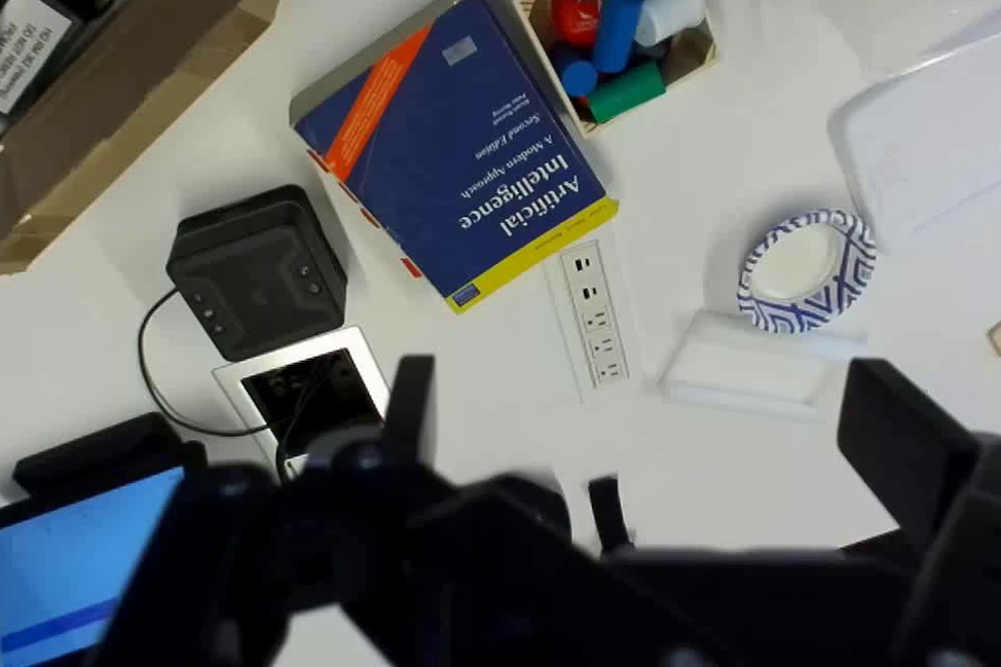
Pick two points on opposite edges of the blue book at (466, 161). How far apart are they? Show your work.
True size ≈ 24.5 cm
Opposite edges: (382, 36), (536, 263)
Apparent size = √((536 - 382)² + (263 - 36)²) = 274 px
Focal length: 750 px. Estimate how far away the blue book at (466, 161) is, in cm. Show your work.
Depth = focal length × true size / apparent size = 750 × 24.5 / 274 = 67.1 cm
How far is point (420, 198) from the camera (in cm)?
66.2
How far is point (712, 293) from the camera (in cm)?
82.7
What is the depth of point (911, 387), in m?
0.140
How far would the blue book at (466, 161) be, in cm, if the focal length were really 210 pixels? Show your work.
Depth = focal length × true size / apparent size = 210 × 24.5 / 274 = 18.8 cm
